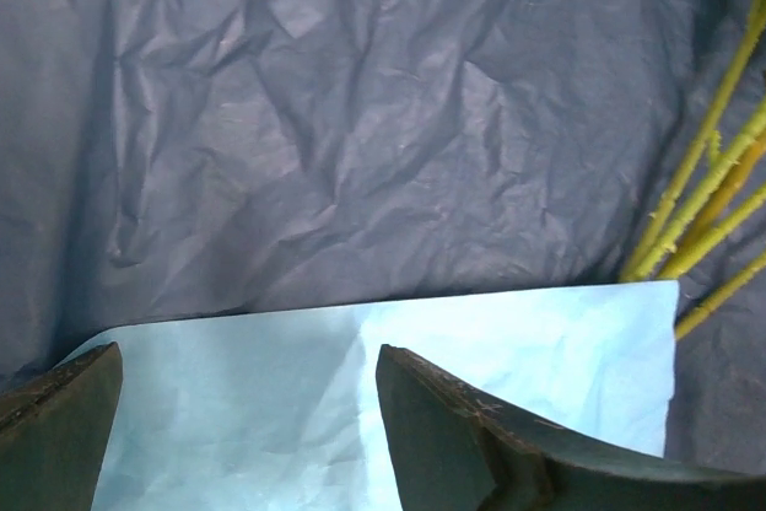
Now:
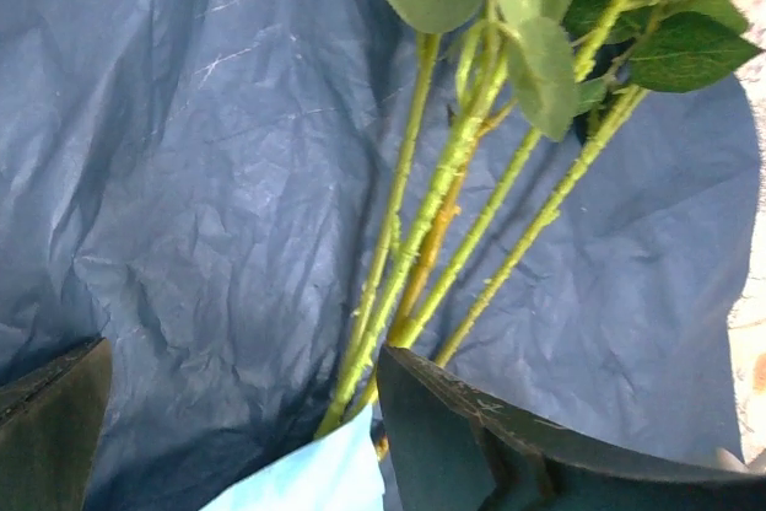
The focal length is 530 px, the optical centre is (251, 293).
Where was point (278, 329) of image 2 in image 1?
[581, 202]
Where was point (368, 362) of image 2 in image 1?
[670, 248]
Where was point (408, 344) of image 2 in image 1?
[708, 242]
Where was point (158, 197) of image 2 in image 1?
[523, 55]
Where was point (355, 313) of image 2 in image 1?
[650, 216]
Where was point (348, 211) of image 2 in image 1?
[654, 134]
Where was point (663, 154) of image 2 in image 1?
out of view
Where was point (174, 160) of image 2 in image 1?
[540, 34]
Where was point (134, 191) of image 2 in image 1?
[508, 43]
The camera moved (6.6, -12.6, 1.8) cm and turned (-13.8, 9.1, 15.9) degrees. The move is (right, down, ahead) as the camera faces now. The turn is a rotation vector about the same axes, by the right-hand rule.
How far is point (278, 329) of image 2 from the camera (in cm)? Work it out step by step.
In image 1: (581, 202)
Lens distortion: small
Corrected for the turn = (581, 202) rotated by (13.8, -9.1, -15.9) degrees = (444, -3)
Parallax in y = -3 − 329 = -332 px
Pixels from centre = -3 − 293 = -296 px
Depth = (focal length × move down − pixels from centre × move ahead) / parallax = (530 × (-12.6) − (-296) × 1.8) / (-332) = (-6678 − (-532.8)) / (-332) = -6145.2 / (-332) = 18.5 cm
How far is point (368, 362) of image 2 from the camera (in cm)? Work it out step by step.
In image 1: (670, 248)
Lens distortion: small
Corrected for the turn = (670, 248) rotated by (13.8, -9.1, -15.9) degrees = (529, 26)
Parallax in y = 26 − 362 = -336 px
Pixels from centre = 26 − 293 = -267 px
Depth = (focal length × move down − pixels from centre × move ahead) / parallax = (530 × (-12.6) − (-267) × 1.8) / (-336) = (-6678 − (-480.6)) / (-336) = -6197.4 / (-336) = 18.4 cm
